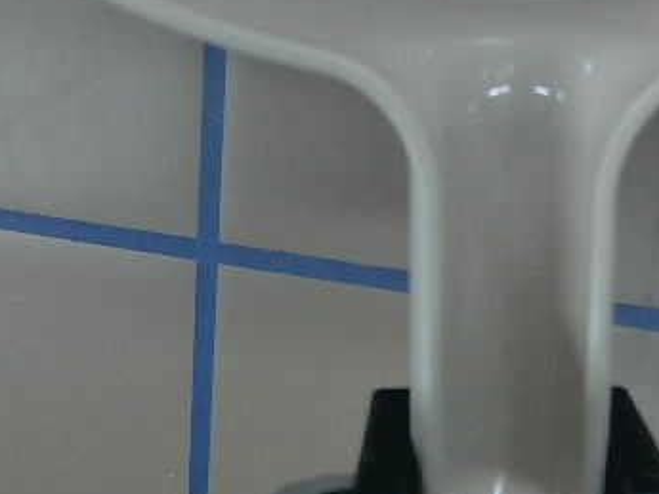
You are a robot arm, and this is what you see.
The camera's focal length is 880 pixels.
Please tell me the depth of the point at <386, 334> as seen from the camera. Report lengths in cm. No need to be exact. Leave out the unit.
38
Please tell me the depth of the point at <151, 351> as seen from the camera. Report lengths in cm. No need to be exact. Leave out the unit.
41
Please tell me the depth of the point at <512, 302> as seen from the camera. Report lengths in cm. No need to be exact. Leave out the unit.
14
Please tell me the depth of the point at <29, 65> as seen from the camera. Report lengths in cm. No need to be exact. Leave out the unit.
40
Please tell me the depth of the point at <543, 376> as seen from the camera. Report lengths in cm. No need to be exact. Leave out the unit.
14
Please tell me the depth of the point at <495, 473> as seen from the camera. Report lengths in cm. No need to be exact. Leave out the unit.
14
